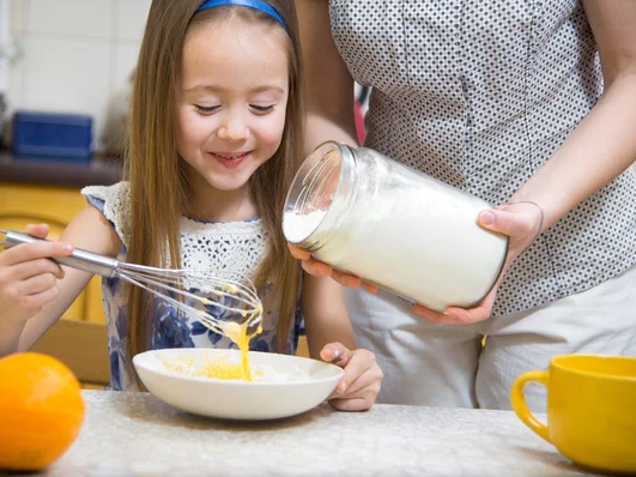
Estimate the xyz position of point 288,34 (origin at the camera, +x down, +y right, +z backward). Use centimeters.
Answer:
(-25, -4, -104)

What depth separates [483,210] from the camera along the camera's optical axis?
0.75 m

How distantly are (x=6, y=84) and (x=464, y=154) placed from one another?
5.39 feet

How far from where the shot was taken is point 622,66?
3.05 feet

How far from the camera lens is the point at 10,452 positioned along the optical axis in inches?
20.5

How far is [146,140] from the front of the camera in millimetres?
1022

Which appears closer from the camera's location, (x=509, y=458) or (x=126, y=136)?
(x=509, y=458)

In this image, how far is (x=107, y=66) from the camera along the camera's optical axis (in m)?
2.33

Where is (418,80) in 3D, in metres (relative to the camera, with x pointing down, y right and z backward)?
(-0.18, 0.12, -0.99)

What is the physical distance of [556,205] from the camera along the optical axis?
866 millimetres

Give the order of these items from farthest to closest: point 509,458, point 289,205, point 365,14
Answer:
point 365,14
point 289,205
point 509,458

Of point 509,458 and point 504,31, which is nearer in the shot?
point 509,458

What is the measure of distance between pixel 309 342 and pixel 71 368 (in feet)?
1.01

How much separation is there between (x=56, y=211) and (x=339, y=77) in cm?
92

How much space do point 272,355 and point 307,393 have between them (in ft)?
0.51

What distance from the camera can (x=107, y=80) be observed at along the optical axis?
2.34 meters

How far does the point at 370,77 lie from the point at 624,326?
0.43 m

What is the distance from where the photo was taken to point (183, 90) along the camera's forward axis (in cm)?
98

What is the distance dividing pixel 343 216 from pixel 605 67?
17.3 inches

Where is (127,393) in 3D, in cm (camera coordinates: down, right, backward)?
(14, -18, -78)

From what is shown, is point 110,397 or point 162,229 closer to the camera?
point 110,397

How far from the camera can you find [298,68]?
105 cm

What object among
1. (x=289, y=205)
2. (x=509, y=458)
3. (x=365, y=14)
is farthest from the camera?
(x=365, y=14)
